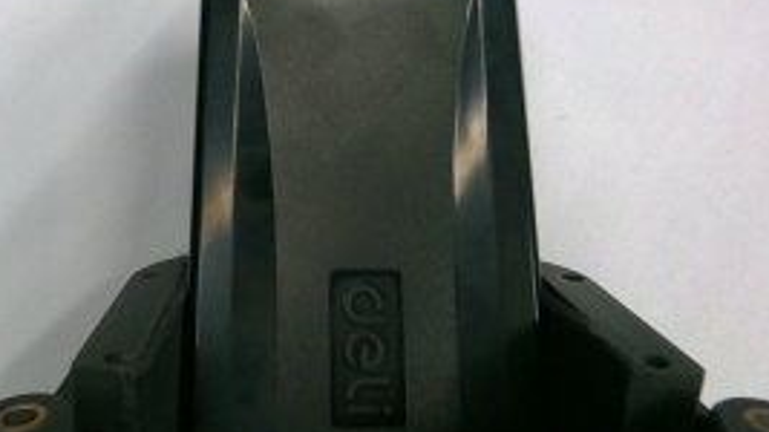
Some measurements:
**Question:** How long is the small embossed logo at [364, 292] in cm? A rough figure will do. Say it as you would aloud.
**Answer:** two centimetres

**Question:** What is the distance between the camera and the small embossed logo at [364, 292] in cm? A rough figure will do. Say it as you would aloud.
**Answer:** eight centimetres

